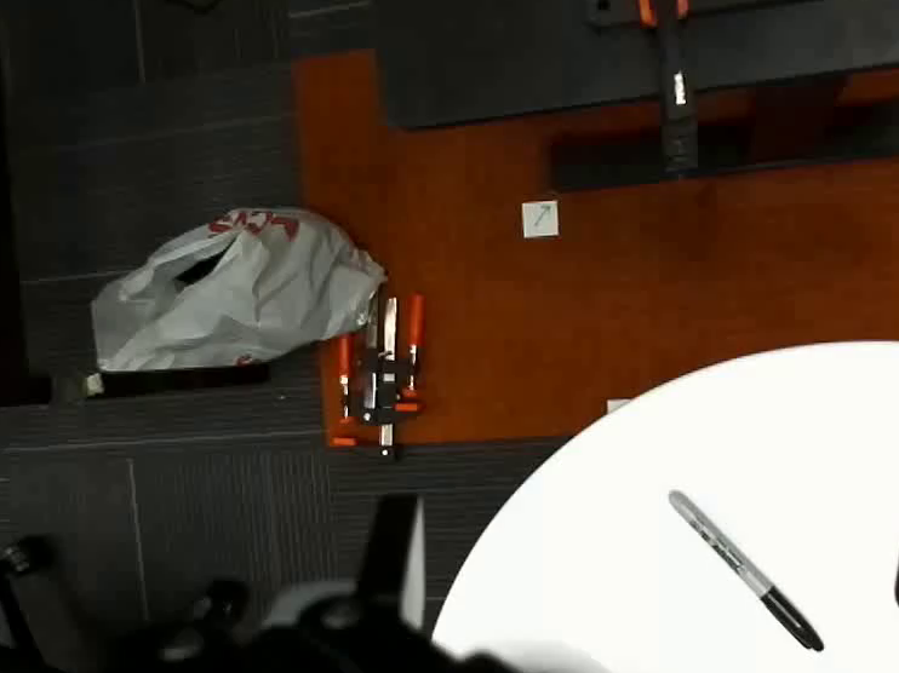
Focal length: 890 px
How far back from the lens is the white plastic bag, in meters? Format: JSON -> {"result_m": 1.28}
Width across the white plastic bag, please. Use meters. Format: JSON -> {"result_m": 0.22}
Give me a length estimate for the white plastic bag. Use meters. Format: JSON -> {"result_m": 0.45}
